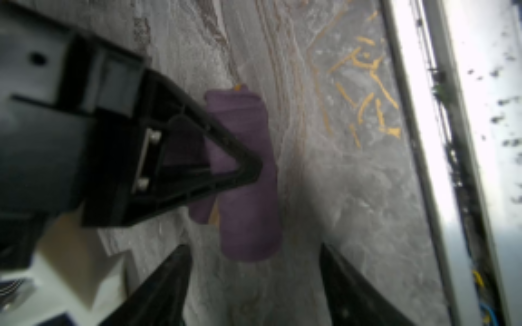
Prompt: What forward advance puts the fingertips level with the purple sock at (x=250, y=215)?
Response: approximately 2.8 centimetres

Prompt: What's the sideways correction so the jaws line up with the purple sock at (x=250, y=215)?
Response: left 0.3 centimetres

